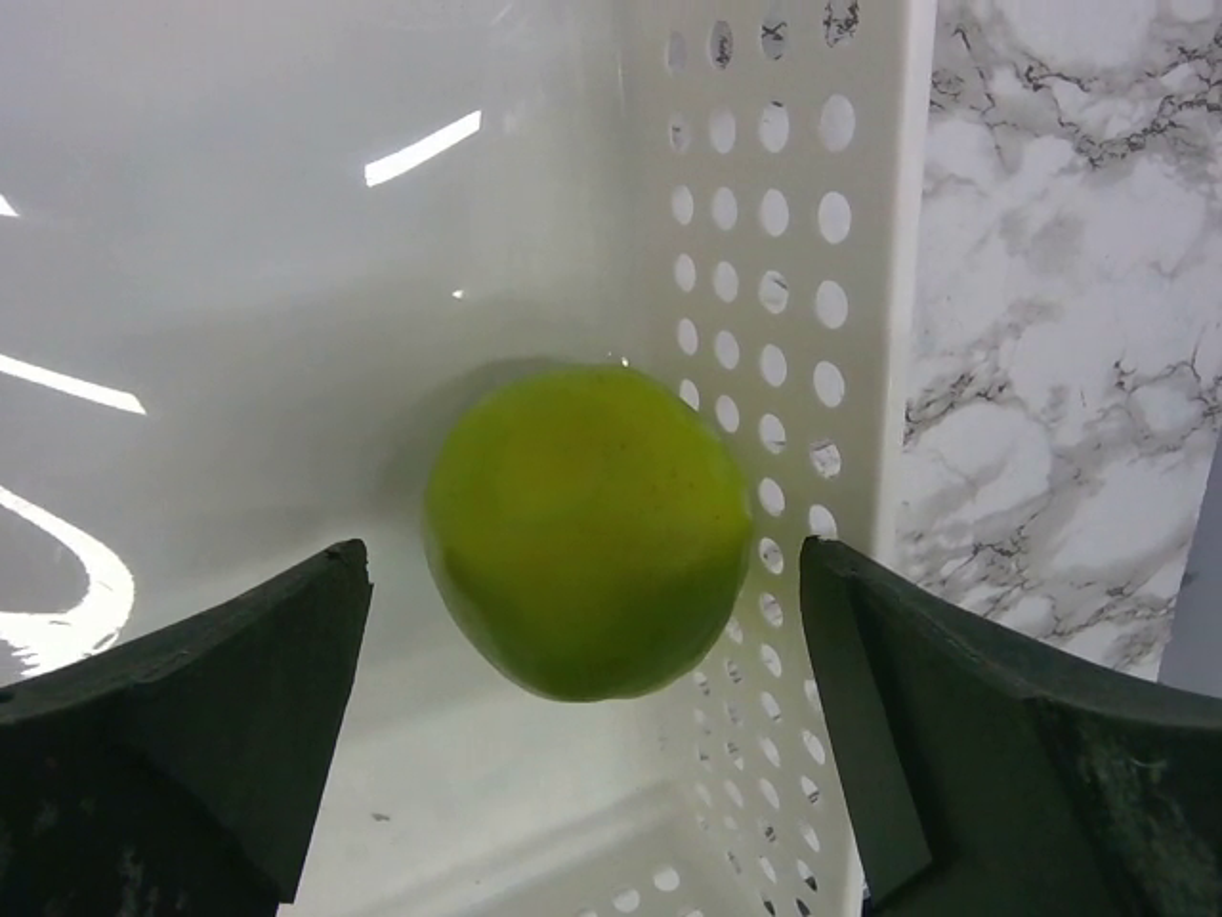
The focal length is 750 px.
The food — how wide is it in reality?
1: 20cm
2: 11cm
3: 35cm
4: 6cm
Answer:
4
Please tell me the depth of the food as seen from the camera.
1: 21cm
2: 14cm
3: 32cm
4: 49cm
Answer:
2
